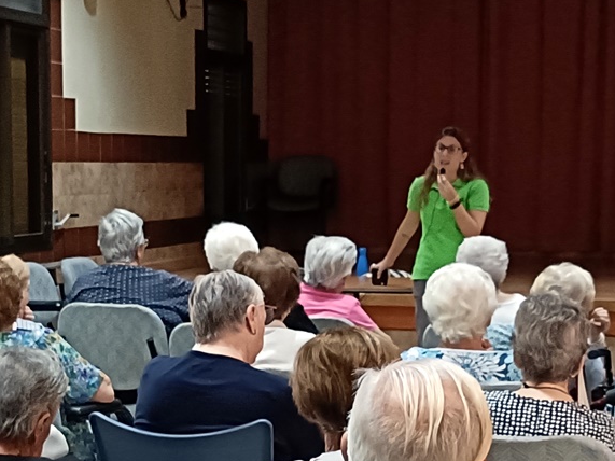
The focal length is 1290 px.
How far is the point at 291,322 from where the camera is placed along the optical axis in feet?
13.9

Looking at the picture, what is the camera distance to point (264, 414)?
3023 millimetres

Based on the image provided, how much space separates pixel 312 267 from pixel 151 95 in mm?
4869

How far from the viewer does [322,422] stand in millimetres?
2467

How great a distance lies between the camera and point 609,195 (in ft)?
37.1

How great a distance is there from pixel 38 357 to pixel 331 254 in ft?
7.69

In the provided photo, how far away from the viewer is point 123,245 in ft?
17.3

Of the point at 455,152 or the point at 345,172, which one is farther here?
the point at 345,172

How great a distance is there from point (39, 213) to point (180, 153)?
224cm

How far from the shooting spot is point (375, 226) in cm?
1177

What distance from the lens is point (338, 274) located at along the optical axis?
4.83 meters

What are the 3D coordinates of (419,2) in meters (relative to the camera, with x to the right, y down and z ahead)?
(0.99, -2.01, 11.53)

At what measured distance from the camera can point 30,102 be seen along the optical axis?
7.88 m

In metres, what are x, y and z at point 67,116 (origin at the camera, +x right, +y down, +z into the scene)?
(-1.53, -0.73, 8.19)

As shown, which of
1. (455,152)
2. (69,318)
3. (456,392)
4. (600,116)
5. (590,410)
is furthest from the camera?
(600,116)

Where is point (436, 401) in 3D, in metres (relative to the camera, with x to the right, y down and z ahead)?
(0.16, 0.21, 1.58)

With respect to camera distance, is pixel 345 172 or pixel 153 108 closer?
pixel 153 108

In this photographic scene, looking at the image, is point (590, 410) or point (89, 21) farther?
point (89, 21)

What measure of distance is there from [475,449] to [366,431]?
0.45 ft

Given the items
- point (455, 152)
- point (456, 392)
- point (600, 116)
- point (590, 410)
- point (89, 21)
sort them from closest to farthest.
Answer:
point (456, 392), point (590, 410), point (455, 152), point (89, 21), point (600, 116)

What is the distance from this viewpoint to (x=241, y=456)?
2.85 metres

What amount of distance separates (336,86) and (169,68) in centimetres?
242

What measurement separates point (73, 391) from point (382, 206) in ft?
26.8
